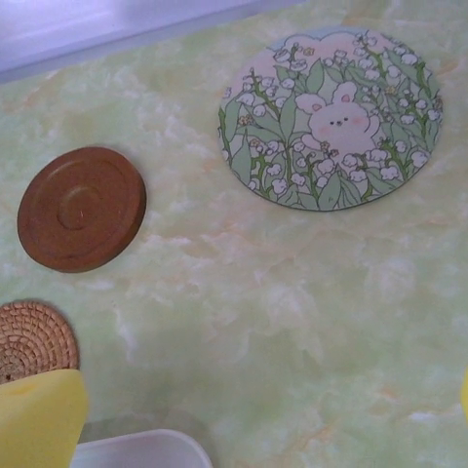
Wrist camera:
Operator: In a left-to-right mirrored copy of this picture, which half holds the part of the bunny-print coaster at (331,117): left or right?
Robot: Left.
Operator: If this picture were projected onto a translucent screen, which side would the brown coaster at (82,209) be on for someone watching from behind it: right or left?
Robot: Right.
